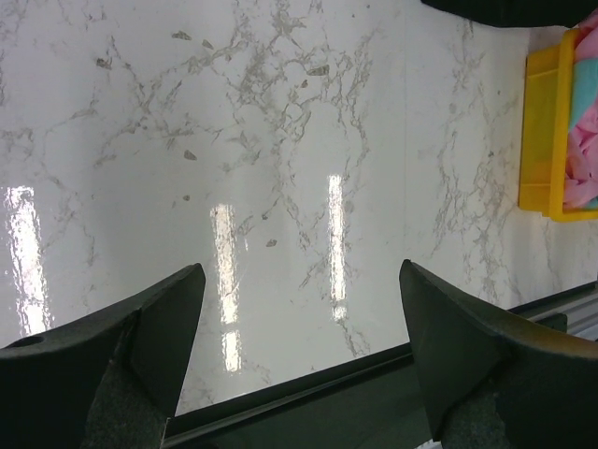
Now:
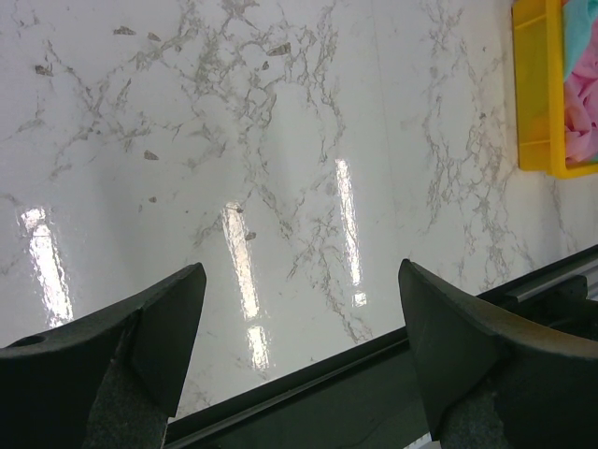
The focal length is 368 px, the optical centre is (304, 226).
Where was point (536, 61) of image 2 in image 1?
[545, 110]
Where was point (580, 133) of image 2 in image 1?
[579, 181]
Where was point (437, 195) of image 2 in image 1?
[443, 224]
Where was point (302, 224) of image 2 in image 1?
[319, 237]
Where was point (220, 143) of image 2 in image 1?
[254, 151]
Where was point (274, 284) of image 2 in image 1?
[287, 292]
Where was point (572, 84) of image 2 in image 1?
[575, 136]
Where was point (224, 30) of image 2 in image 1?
[272, 46]
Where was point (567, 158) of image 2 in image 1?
[564, 203]
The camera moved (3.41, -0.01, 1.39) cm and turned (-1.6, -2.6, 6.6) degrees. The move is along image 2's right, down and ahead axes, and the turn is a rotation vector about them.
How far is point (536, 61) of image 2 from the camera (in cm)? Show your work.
Match in image 1: (545, 110)
Lens distortion: small
Without the rotation = (545, 110) rotated by (1.6, 2.6, -6.6) degrees = (556, 66)
Parallax in x = 556 − 536 = 20 px
Pixels from centre = 556 − 304 = 252 px
Depth = (focal length × move right − pixels from centre × move ahead) / parallax = (368 × 3.41 − 252 × 1.39) / 20 = (1254.88 − 350.28) / 20 = 904.6 / 20 = 45.2 cm
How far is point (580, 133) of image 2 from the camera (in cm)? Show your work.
Match in image 1: (579, 181)
Lens distortion: small
Without the rotation = (579, 181) rotated by (1.6, 2.6, -6.6) degrees = (599, 135)
Parallax in x = 599 − 580 = 19 px
Pixels from centre = 599 − 304 = 295 px
Depth = (focal length × move right − pixels from centre × move ahead) / parallax = (368 × 3.41 − 295 × 1.39) / 19 = (1254.88 − 410.05) / 19 = 844.83 / 19 = 44.5 cm
